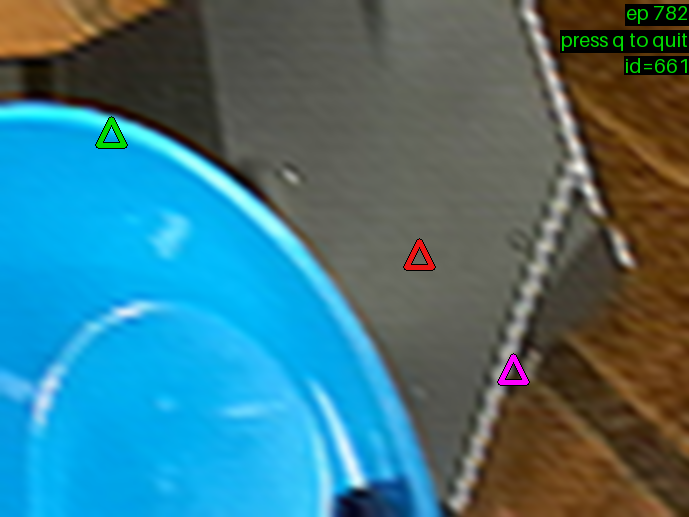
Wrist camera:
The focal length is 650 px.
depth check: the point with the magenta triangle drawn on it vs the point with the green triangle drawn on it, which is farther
The point with the magenta triangle drawn on it.
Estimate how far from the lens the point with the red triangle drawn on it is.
0.425 m.
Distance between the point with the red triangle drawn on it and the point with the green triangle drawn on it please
0.299 m.
